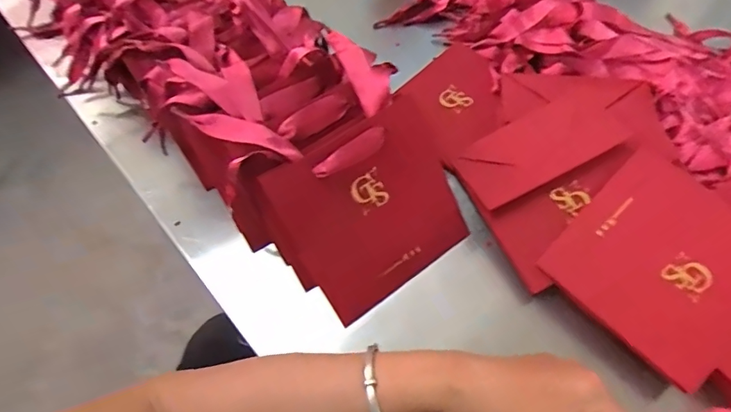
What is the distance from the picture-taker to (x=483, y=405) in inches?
11.66

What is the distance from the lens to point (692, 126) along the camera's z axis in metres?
0.444

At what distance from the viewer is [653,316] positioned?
0.370 meters

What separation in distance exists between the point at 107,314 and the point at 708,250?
1300 millimetres

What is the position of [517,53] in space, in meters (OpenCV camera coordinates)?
(0.162, -0.163, 0.517)

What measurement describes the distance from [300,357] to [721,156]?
0.406 meters

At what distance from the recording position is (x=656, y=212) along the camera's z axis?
38.8cm

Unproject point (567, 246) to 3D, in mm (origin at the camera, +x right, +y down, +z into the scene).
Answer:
(163, 32, 391)

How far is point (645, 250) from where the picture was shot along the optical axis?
379 millimetres

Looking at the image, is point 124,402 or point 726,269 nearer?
point 124,402

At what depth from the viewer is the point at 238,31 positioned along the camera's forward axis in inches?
17.58

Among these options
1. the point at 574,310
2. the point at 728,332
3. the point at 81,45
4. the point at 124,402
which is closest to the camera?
the point at 124,402

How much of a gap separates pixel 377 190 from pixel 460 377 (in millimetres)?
152

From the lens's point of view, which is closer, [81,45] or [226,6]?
[226,6]

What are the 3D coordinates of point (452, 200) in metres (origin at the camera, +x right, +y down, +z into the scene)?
(0.077, -0.005, 0.427)

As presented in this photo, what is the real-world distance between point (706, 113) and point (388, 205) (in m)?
0.324

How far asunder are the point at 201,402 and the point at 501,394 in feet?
0.628

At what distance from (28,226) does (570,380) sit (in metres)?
1.750

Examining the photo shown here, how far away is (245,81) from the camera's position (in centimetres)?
37.9

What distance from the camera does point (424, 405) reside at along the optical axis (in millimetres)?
304

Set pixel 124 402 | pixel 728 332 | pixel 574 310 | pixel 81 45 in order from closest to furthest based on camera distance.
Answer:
pixel 124 402 → pixel 728 332 → pixel 574 310 → pixel 81 45

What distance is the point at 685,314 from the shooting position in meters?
0.363
